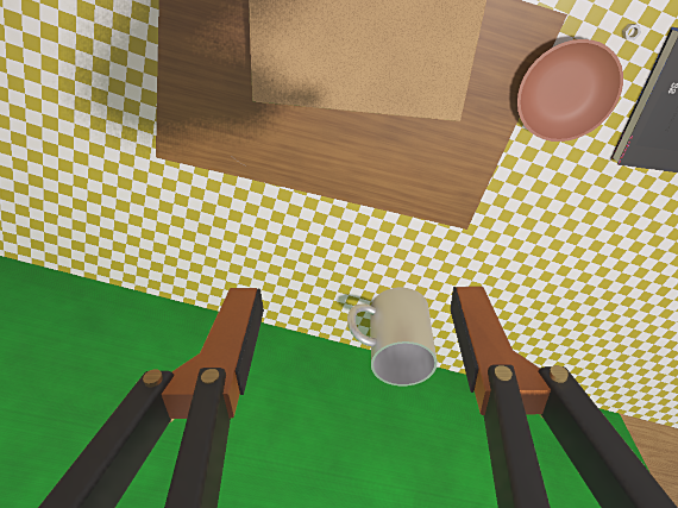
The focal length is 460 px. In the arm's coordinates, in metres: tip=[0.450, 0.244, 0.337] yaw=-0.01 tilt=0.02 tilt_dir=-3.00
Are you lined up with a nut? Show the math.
Nut: at (635, 32)
Where the gripper would land: (363, 73)
Error right in the image ≈ 0.252 m
Error up in the image ≈ 0.029 m
Image right, in the arm's axes = (cos(yaw), sin(yaw)) = (cos(-0.01), sin(-0.01)) = (1.000, -0.010)
Image up, in the arm's axes = (-sin(yaw), cos(yaw)) = (0.010, 1.000)
Move = error right · image right + error up · image up = 0.252 · (1.000, -0.010) + 0.029 · (0.010, 1.000) = (0.252, 0.026) m
Goal = tip + move = (0.450, 0.244) + (0.252, 0.026) = (0.702, 0.270) m
Length of the move = √(0.252² + 0.026²) = 0.253 m
Lined up (within 0.02 m)? 0.253 ≥ 0.02, so no
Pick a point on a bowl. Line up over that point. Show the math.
Bowl: at (570, 91)
Where the gripper would land: (363, 73)
Error right in the image ≈ 0.204 m
Error up in the image ≈ -0.026 m
Image right, in the arm's axes = (cos(yaw), sin(yaw)) = (cos(-0.01), sin(-0.01)) = (1.000, -0.010)
Image up, in the arm's axes = (-sin(yaw), cos(yaw)) = (0.010, 1.000)
Move = error right · image right + error up · image up = 0.204 · (1.000, -0.010) + (-0.026) · (0.010, 1.000) = (0.204, -0.028) m
Goal = tip + move = (0.450, 0.244) + (0.204, -0.028) = (0.654, 0.216) m
Length of the move = √(0.204² + (-0.028)²) = 0.206 m
Lined up before moving (within 0.02 m)? 0.206 ≥ 0.02, so no
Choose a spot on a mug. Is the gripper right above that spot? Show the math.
Mug: at (397, 326)
Where the gripper would land: (363, 73)
Error right in the image ≈ 0.042 m
Error up in the image ≈ -0.287 m
Image right, in the arm's axes = (cos(yaw), sin(yaw)) = (cos(-0.01), sin(-0.01)) = (1.000, -0.010)
Image up, in the arm's axes = (-sin(yaw), cos(yaw)) = (0.010, 1.000)
Move = error right · image right + error up · image up = 0.042 · (1.000, -0.010) + (-0.287) · (0.010, 1.000) = (0.039, -0.287) m
Goal = tip + move = (0.450, 0.244) + (0.039, -0.287) = (0.489, -0.043) m
Length of the move = √(0.039² + (-0.287)²) = 0.290 m
Lined up (within 0.02 m)? 0.290 ≥ 0.02, so no
